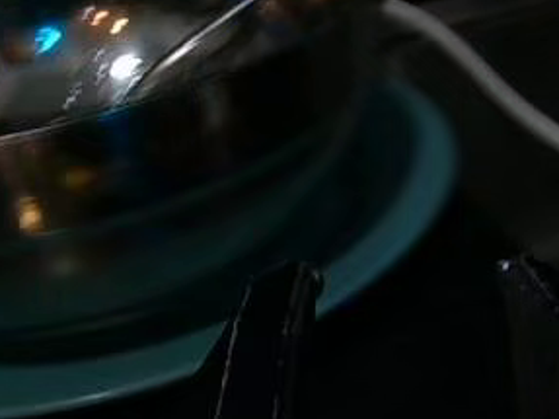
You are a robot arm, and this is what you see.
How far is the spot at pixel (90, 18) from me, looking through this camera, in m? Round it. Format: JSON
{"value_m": 0.27}
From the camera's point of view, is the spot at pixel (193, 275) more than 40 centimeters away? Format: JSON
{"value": false}
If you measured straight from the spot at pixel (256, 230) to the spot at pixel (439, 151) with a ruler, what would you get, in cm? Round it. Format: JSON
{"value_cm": 7}
